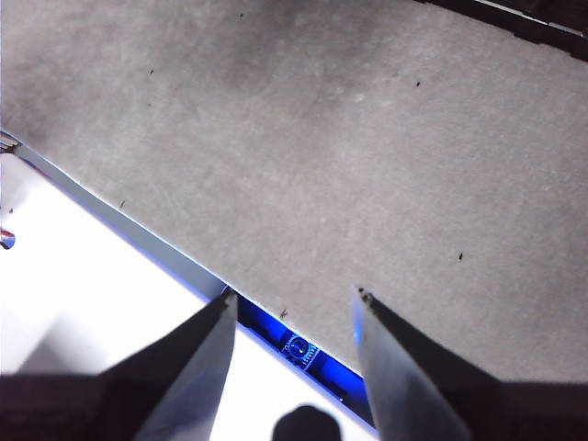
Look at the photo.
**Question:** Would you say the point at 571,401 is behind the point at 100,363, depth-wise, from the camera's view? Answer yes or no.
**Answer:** no

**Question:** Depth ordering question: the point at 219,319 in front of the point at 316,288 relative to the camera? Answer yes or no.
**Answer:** yes

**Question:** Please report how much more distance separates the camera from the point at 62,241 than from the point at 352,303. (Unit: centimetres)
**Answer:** The range offset of the point at 62,241 beyond the point at 352,303 is 9.8 centimetres.

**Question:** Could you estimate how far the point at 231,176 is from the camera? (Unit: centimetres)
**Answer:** The point at 231,176 is at a depth of 42.5 centimetres.

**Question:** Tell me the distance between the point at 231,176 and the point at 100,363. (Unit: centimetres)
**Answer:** The Euclidean distance from the point at 231,176 to the point at 100,363 measures 22.8 centimetres.

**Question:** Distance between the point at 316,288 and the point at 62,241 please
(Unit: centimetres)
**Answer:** The real-world distance between the point at 316,288 and the point at 62,241 is approximately 29.5 centimetres.

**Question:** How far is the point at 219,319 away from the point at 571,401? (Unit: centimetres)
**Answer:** The point at 219,319 and the point at 571,401 sit about 7.6 centimetres from each other.

